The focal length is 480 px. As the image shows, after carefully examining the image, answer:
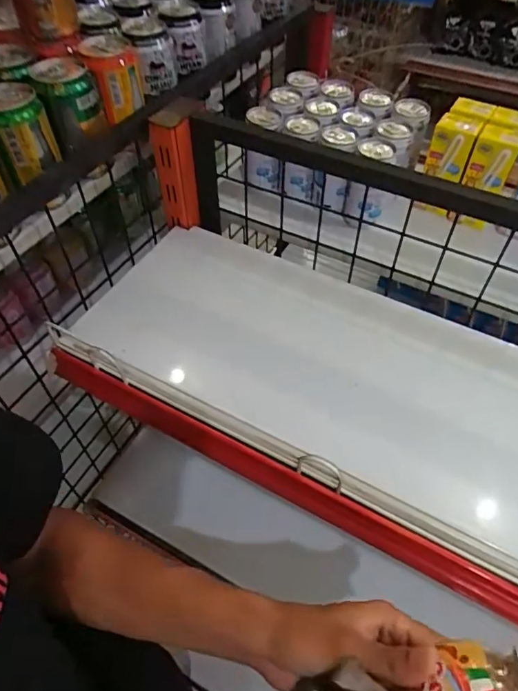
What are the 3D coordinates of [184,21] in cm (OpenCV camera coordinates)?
(-9.2, -40.3, 59.5)

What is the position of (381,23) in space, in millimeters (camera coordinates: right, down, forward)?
(336, -881, 1314)

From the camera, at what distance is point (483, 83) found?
1483 millimetres

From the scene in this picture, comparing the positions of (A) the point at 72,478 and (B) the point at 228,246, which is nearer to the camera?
(B) the point at 228,246

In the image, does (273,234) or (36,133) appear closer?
(36,133)

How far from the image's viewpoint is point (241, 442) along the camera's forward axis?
450 mm

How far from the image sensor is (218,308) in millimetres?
559

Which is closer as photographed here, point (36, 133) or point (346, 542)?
point (36, 133)

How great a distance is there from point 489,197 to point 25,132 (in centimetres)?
44.5

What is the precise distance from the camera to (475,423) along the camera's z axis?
0.459 meters

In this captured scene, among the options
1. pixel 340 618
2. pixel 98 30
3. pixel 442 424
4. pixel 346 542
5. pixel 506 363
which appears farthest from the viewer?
pixel 346 542

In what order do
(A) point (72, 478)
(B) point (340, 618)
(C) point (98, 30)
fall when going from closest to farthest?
(B) point (340, 618) < (C) point (98, 30) < (A) point (72, 478)

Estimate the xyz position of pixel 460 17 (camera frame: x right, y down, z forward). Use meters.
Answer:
(0.583, -0.949, 1.391)

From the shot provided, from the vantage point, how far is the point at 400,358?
51.1 centimetres

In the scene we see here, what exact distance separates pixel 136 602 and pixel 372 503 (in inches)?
8.36

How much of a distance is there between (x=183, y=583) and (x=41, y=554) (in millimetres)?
130

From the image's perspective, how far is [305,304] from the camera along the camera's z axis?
561 mm

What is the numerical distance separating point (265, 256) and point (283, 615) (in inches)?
16.10

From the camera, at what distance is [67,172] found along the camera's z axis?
510mm

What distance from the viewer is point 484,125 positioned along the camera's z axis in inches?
23.61

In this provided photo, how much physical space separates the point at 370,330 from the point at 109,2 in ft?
1.803

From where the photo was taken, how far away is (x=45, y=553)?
0.408 meters

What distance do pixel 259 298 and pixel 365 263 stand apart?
0.480ft
